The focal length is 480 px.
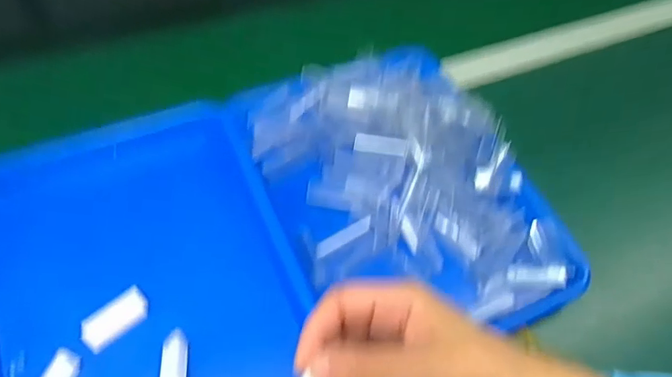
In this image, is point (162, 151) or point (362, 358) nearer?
point (362, 358)

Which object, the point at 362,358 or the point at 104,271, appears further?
the point at 104,271

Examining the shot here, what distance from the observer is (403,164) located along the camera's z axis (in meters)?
0.472

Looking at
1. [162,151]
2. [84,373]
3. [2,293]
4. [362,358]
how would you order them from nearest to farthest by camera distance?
[362,358] < [84,373] < [2,293] < [162,151]

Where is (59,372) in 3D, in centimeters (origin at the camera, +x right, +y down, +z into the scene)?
(-20.3, 13.8, 37.9)

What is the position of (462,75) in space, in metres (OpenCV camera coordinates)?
(0.171, -0.149, 0.634)

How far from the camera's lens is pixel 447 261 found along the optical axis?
42.6 cm

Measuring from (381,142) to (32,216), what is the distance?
32.1 cm

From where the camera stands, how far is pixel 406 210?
44.7 cm

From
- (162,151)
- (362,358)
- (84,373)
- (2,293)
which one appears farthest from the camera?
(162,151)

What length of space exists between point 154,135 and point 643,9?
27.02 inches

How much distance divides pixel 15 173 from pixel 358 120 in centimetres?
31.5

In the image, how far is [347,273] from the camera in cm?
42.4

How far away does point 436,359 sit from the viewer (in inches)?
9.16

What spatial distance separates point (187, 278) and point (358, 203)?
6.61 inches

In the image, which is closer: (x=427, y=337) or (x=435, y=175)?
(x=427, y=337)

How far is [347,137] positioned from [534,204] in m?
0.196

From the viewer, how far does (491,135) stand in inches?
18.16

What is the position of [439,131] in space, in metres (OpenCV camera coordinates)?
(0.105, -0.056, 0.473)

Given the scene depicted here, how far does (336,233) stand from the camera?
1.466ft

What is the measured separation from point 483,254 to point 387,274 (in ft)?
0.300

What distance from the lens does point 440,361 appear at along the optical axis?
0.761ft

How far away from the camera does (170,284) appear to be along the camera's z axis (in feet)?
1.454
